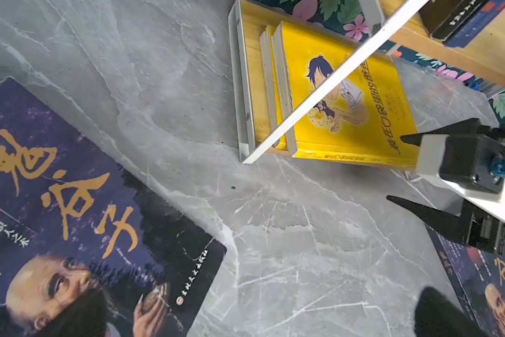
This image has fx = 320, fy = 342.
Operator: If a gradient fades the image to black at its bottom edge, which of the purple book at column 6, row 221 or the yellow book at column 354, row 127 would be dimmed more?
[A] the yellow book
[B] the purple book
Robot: B
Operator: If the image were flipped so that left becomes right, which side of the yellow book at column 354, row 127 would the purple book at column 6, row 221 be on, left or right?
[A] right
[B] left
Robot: A
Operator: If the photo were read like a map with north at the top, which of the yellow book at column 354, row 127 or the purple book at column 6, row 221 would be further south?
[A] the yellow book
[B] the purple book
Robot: B
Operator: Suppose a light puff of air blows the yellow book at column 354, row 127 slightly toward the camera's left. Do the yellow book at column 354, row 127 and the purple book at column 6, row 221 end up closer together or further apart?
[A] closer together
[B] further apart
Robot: A
